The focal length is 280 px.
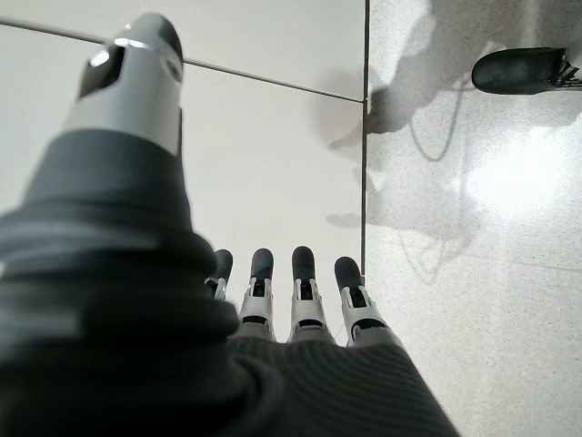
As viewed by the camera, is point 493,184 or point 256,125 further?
point 493,184

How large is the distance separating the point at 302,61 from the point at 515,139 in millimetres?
432

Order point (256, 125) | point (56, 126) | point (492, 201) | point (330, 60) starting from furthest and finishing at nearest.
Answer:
point (492, 201) > point (330, 60) > point (256, 125) > point (56, 126)

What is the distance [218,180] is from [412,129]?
0.496 m

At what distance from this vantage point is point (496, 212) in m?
0.543

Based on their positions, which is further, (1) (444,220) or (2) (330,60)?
(1) (444,220)

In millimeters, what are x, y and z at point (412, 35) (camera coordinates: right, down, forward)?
(273, -319, 555)

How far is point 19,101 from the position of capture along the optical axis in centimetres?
14.0

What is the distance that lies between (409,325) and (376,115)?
47.9 cm

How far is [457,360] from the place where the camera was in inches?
24.73

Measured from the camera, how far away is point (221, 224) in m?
0.249

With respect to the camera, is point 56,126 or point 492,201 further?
point 492,201

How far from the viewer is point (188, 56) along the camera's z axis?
21.3 centimetres

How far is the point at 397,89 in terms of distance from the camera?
1.910 ft

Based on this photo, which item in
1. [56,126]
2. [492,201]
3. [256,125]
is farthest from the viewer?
[492,201]

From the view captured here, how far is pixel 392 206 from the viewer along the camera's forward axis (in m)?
0.627

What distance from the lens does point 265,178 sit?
0.295 metres

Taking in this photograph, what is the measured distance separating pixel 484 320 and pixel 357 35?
0.603 meters

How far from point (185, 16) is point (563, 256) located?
2.292 ft

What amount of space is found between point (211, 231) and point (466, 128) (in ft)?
1.765

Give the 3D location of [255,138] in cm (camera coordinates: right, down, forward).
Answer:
(-1.5, -6.3, 27.8)

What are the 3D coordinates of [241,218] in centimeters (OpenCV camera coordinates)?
(-2.8, 1.6, 26.8)

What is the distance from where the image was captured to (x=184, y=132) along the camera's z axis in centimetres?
21.4
